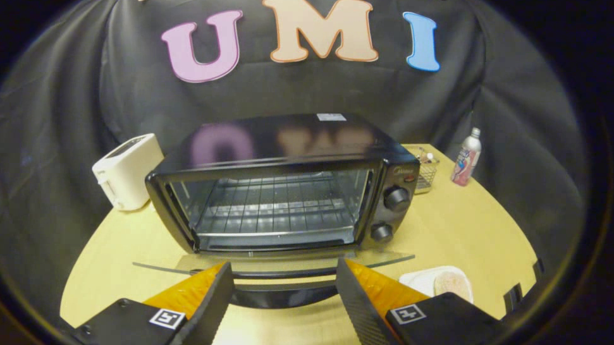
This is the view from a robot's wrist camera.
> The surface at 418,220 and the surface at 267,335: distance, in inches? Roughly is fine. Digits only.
15
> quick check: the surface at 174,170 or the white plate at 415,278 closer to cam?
surface at 174,170
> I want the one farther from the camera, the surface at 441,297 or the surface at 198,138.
surface at 198,138
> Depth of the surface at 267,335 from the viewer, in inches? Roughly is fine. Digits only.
7
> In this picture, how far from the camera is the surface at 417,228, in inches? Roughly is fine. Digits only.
14
